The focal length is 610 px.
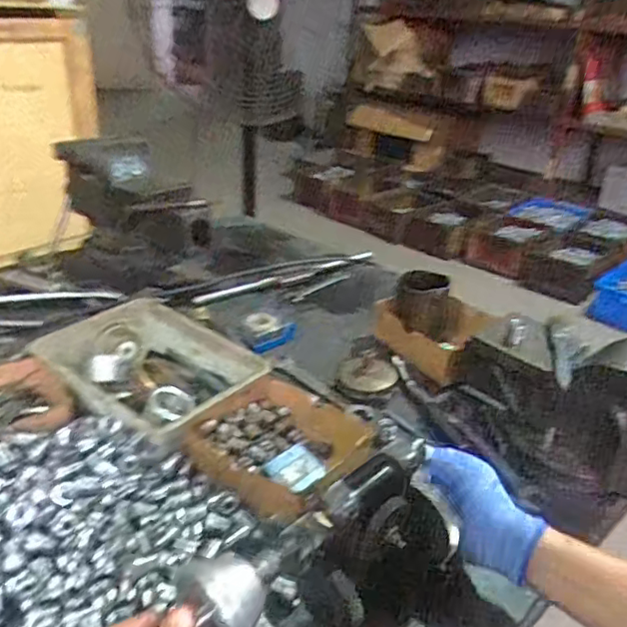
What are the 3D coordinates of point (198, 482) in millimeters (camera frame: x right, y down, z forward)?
(-117, 171, 613)

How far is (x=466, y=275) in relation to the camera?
9.419 ft

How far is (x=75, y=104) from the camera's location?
2.236 metres

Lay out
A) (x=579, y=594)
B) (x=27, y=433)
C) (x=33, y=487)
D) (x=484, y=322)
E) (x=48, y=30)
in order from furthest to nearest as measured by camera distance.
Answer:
(x=48, y=30), (x=484, y=322), (x=27, y=433), (x=33, y=487), (x=579, y=594)

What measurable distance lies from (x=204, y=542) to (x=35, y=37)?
6.542 feet

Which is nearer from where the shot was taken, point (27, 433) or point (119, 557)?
point (119, 557)

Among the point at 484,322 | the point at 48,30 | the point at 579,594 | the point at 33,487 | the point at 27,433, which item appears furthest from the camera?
the point at 48,30

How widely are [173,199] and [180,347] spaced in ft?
1.132

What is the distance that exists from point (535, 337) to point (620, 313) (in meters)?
1.888

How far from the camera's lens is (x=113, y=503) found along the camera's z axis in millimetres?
575

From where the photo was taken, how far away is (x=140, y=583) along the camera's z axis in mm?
502

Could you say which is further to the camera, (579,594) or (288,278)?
(288,278)

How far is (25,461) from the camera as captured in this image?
59.2cm

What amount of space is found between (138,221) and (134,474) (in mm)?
567

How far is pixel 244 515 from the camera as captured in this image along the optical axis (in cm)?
58.0

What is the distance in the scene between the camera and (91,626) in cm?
47.4

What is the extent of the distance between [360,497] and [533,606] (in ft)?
0.801

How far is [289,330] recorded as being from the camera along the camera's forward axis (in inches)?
35.37

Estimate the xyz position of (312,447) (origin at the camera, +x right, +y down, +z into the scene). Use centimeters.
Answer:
(-0.2, 15.1, 68.2)

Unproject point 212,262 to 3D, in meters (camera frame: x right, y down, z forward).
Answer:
(-0.182, -0.093, 1.091)

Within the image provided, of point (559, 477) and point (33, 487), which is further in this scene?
point (559, 477)

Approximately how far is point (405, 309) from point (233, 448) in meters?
0.355

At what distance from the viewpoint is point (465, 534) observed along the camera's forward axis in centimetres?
51.2
